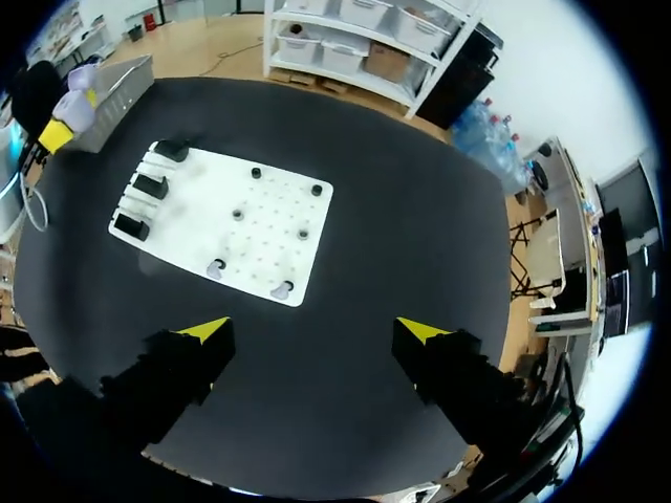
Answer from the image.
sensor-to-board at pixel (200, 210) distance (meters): 0.241
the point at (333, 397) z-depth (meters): 0.219
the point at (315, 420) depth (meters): 0.208
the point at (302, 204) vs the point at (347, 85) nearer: point at (302, 204)
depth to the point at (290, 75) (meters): 1.275
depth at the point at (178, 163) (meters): 0.250
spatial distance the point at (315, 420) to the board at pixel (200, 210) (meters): 0.295
